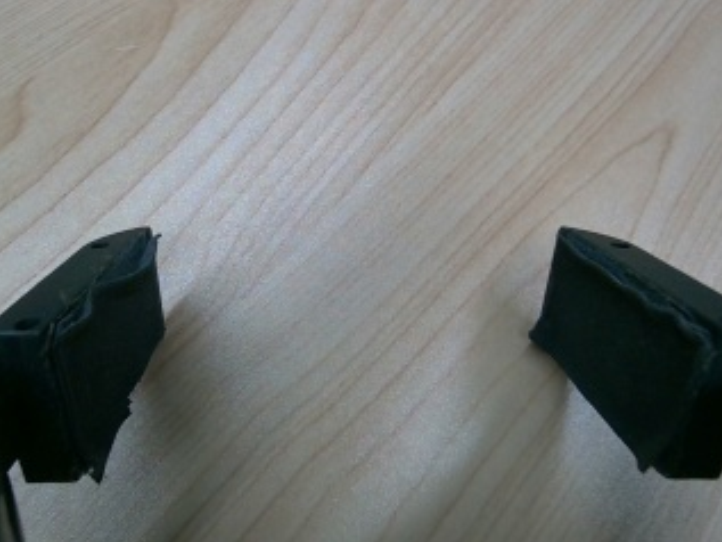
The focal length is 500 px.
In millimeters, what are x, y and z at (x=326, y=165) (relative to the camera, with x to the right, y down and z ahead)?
(-8, -25, 119)

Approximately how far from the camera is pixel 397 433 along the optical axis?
0.096m

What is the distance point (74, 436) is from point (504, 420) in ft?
0.248

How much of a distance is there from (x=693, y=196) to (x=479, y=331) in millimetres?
63

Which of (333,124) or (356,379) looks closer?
(356,379)

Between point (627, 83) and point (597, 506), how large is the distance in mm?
105

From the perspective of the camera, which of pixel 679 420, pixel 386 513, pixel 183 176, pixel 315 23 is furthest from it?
pixel 315 23

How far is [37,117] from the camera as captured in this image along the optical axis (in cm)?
11.8

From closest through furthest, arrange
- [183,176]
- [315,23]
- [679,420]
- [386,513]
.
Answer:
[679,420] → [386,513] → [183,176] → [315,23]

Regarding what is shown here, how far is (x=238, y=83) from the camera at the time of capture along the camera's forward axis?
0.416ft

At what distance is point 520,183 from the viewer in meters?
0.121

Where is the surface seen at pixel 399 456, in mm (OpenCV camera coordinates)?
(7, 35, 94)

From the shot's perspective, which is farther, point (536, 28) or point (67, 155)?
point (536, 28)

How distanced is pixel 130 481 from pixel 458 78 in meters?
0.121

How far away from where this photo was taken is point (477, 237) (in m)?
0.114

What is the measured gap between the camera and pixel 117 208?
4.33 inches

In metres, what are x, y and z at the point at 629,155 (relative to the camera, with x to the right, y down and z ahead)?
(0.065, -0.028, 0.126)

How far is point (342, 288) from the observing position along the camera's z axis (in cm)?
10.7

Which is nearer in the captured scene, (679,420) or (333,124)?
(679,420)

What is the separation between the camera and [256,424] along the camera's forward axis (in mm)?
94

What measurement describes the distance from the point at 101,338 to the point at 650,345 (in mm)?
77

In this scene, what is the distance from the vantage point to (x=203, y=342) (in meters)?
0.100

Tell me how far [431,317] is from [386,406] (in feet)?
0.069
